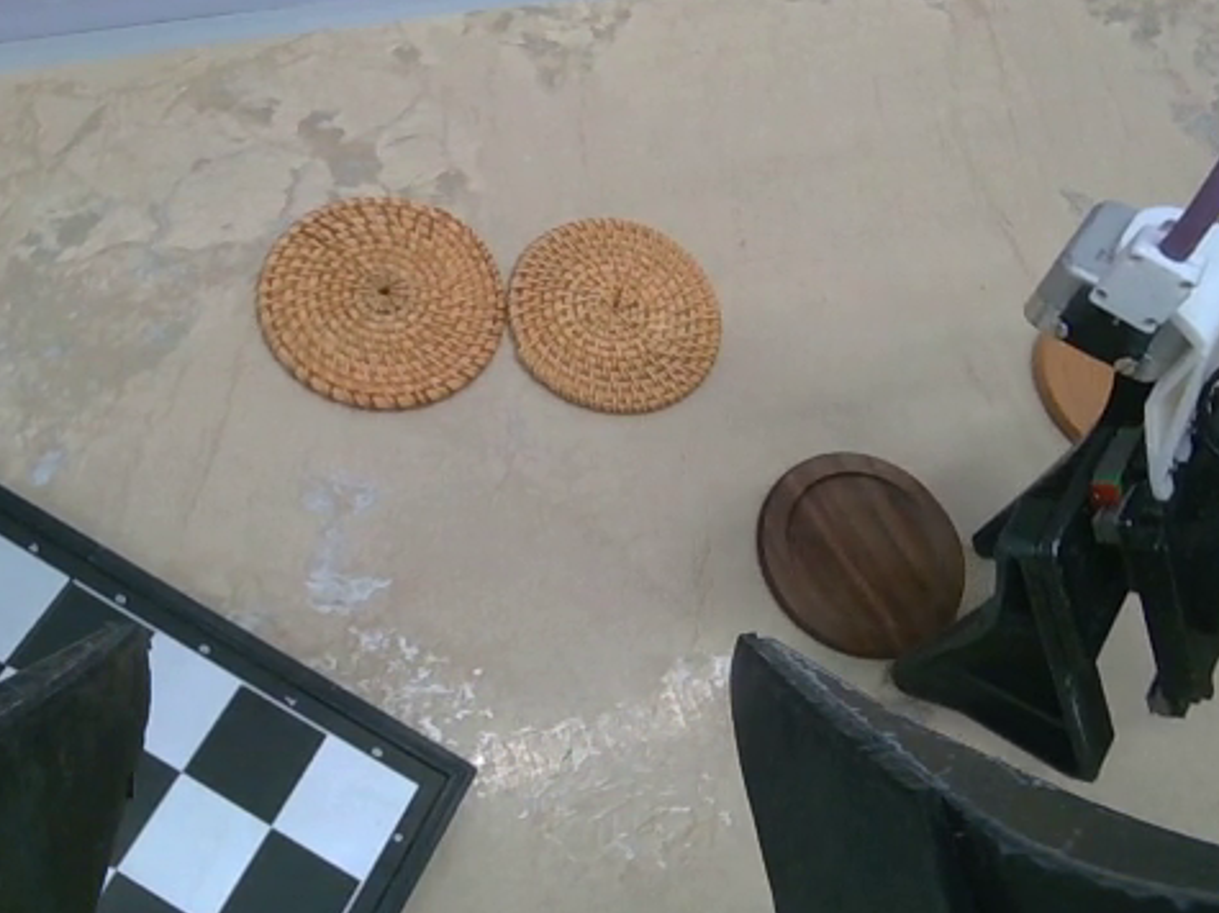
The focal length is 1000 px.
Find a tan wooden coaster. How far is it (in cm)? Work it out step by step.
Position in the image: (383, 303)
Opposite edges: (257, 303), (501, 303)
Apparent size = 501 − 257 = 244 px
True size ≈ 10.5 cm
Depth = focal length × true size / apparent size = 1000 × 10.5 / 244 = 43.0 cm
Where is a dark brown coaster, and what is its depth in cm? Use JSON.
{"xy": [855, 542], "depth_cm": 41.8}
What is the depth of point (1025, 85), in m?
0.546
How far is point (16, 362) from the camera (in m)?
0.405
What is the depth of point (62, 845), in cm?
11.7
